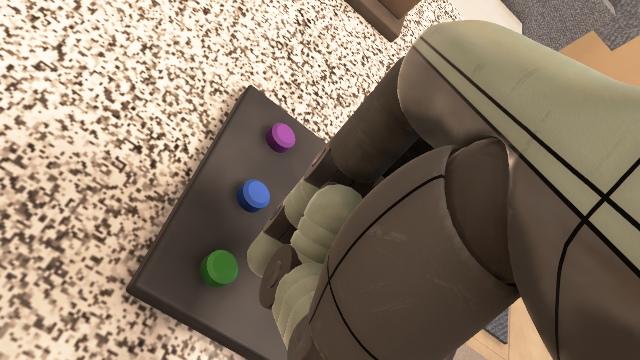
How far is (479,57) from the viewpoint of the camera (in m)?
0.111

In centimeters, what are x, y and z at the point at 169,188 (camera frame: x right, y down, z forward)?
(-7.6, 0.4, 25.1)

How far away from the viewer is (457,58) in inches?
4.66

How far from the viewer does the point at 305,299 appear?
0.135 metres

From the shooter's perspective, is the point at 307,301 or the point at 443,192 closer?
the point at 443,192

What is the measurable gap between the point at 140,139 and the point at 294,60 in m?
0.137

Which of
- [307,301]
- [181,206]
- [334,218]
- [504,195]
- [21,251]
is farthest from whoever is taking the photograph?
[181,206]

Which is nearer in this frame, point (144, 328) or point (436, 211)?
point (436, 211)

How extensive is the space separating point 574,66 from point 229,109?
225mm

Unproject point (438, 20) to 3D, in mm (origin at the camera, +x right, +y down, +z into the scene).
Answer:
(122, -164, 514)

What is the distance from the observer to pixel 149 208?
0.240 m

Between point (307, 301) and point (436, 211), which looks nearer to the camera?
point (436, 211)

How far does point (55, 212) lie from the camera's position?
21.4 cm

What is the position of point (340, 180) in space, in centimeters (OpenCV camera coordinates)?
(0.7, 0.0, 17.3)

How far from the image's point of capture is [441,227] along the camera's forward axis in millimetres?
91

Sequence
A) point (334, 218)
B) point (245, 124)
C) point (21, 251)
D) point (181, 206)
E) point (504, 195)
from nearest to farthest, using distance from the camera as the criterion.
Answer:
point (504, 195) → point (334, 218) → point (21, 251) → point (181, 206) → point (245, 124)

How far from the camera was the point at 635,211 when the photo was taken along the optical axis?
6.6 centimetres

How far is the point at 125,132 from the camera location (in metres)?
0.249

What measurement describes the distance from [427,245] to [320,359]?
1.61 inches

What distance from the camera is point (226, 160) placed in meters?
0.263

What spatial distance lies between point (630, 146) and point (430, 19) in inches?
18.31

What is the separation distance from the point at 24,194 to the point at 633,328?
22.0 cm

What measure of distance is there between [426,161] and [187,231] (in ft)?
0.526
